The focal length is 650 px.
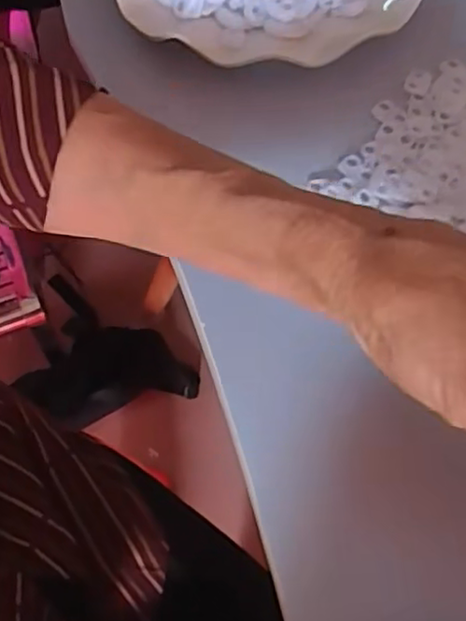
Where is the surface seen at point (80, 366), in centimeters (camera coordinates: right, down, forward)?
(-23.5, 8.2, 98.0)

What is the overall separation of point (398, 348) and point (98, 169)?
128mm

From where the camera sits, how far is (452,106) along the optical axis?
326 mm

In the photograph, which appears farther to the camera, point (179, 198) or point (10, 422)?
point (10, 422)

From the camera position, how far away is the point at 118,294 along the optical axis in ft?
3.319

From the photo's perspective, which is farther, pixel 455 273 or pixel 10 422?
pixel 10 422

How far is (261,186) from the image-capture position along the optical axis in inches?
8.56

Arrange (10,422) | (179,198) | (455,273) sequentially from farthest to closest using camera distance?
(10,422)
(179,198)
(455,273)

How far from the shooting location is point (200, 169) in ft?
0.749

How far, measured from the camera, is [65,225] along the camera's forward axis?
26.9 centimetres

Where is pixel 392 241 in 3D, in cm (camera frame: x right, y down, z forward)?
(4.5, -2.1, 19.2)

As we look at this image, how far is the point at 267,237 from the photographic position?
215 millimetres

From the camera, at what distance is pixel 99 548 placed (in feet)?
1.286

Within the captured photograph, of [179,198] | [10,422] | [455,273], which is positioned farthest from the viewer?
[10,422]

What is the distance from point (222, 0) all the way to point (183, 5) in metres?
0.021

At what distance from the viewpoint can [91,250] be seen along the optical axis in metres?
0.982

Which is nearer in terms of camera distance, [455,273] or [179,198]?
[455,273]

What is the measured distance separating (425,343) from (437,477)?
11.3 centimetres

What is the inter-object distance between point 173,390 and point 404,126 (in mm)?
709

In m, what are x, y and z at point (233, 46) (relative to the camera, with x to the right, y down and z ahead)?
(-0.001, -0.135, 0.327)

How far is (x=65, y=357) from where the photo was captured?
3.242 feet

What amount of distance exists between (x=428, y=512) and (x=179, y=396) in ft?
2.467

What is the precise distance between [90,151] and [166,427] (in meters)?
0.791
